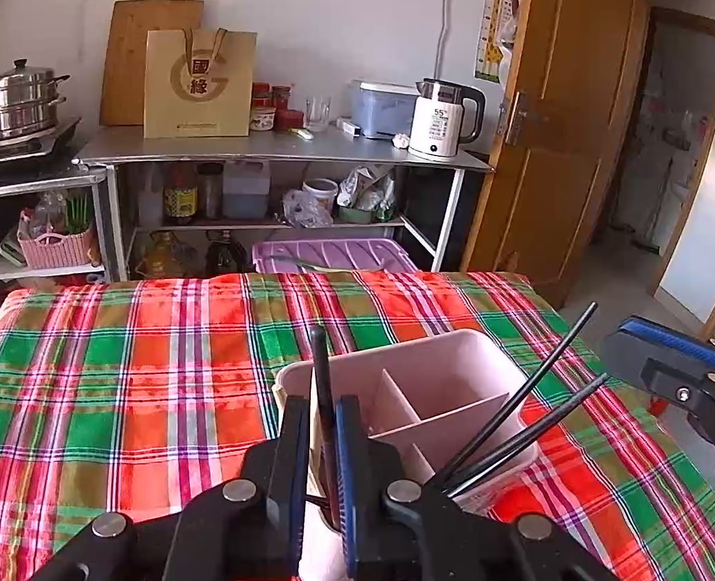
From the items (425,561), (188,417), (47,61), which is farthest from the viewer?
(47,61)

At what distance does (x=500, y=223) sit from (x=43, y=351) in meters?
1.41

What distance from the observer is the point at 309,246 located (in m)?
1.46

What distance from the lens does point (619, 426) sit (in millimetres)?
407

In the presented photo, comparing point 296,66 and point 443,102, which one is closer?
point 443,102

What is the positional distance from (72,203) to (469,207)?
4.063ft

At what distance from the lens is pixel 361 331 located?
0.49 metres

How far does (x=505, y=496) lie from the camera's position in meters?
0.32

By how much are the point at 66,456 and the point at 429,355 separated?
304mm

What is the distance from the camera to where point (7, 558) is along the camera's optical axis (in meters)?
0.18

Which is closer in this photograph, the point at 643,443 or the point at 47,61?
the point at 643,443

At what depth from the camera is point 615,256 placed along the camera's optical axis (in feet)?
9.50

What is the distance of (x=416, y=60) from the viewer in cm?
144.8

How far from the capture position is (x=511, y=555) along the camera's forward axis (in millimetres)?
64

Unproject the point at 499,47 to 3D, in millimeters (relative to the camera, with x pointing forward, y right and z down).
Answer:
(1518, 622, -1030)

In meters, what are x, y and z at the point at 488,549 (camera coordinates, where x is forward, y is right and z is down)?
(0.067, 0.026, 0.049)

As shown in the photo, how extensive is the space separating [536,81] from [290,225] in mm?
982

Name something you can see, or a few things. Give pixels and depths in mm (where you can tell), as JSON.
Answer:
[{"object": "black chopstick", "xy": [320, 367]}, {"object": "kettle", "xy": [441, 119], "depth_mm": 1133}, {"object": "table stand steel shelves", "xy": [276, 147], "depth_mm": 1094}, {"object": "pink divided utensil holder", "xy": [441, 367], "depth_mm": 285}, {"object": "wooden door", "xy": [558, 92], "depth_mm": 1233}, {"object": "plaid tablecloth", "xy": [111, 408], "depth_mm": 328}]
